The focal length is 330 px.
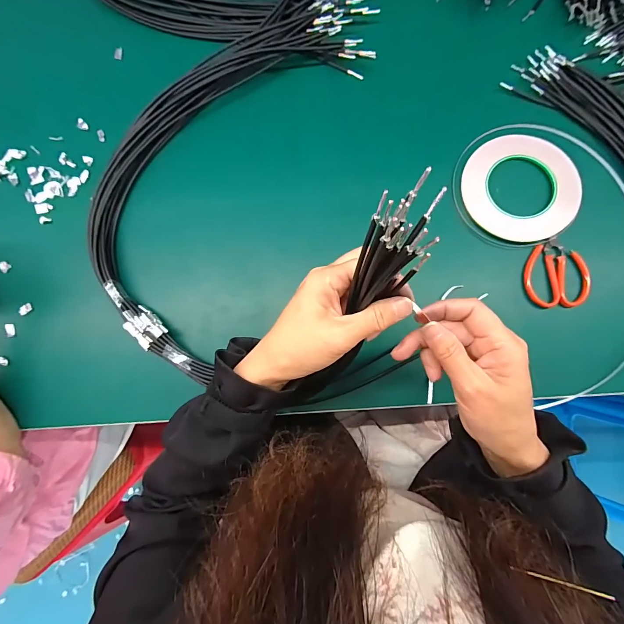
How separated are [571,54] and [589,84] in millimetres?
60

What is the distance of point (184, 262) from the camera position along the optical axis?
400 mm

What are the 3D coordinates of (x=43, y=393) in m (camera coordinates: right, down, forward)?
(-0.317, 0.097, 0.399)

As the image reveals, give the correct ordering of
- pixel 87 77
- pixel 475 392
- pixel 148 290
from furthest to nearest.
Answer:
1. pixel 87 77
2. pixel 148 290
3. pixel 475 392

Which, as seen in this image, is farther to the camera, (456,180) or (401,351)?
(456,180)

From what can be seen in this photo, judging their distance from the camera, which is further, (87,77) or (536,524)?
(87,77)

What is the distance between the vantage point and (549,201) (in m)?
0.393

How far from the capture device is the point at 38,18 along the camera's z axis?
457 millimetres

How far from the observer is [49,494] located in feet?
1.624

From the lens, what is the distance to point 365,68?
424mm

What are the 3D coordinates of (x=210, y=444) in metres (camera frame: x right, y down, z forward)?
(-0.084, 0.111, 0.277)

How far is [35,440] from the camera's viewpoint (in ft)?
1.557

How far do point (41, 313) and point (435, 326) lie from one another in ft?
1.502

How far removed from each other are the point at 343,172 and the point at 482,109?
19.1 cm

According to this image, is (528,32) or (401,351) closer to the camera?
(401,351)

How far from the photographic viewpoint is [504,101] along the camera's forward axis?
414 mm

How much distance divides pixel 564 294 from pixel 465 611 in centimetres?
32.9

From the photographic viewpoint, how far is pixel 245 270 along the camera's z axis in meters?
0.408

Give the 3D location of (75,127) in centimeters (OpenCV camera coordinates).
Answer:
(-30.2, -23.6, 43.6)

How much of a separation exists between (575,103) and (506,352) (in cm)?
37.9

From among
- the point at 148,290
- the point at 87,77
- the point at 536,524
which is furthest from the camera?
the point at 87,77

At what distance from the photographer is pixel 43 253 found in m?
0.423

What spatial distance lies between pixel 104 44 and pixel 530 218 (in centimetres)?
58.8
